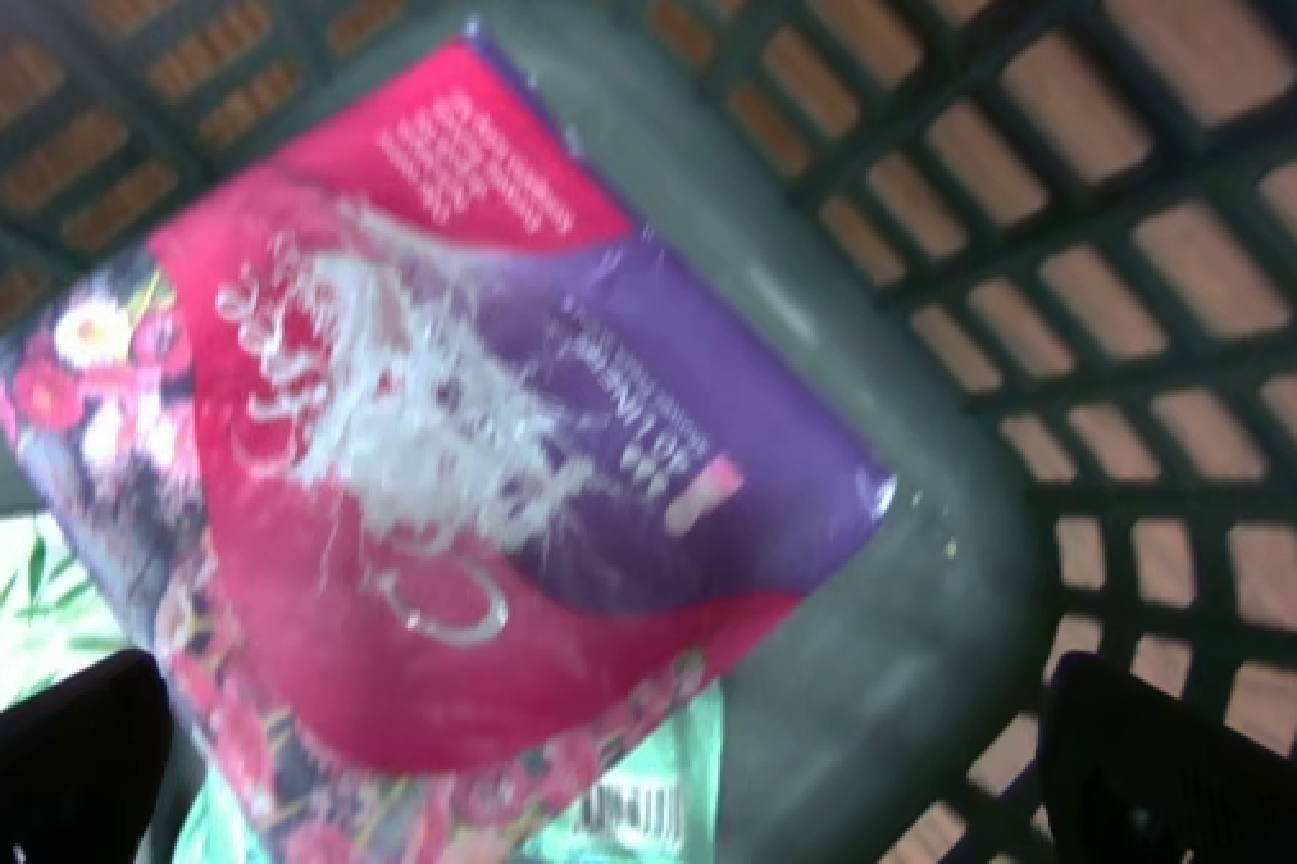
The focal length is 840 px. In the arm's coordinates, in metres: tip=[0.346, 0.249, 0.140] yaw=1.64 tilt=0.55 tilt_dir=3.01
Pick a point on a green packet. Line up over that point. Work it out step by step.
Green packet: pixel (642, 816)
Spot straight below the gripper: (553, 632)
Error right in the image ≈ 0.025 m
Error up in the image ≈ -0.053 m
Image right, in the arm's axes = (cos(yaw), sin(yaw)) = (cos(1.64), sin(1.64)) = (-0.069, 0.998)
Image up, in the arm's axes = (-sin(yaw), cos(yaw)) = (-0.998, -0.069)
Move = error right × image right + error up × image up = 0.025 × (-0.069, 0.998) + (-0.053) × (-0.998, -0.069) = (0.051, 0.029) m
New position = tip + move = (0.346, 0.249) + (0.051, 0.029) = (0.397, 0.278) m
Distance to move = √(0.051² + 0.029²) = 0.059 m
Already lined up (within 0.02 m)? 0.059 ≥ 0.02, so no
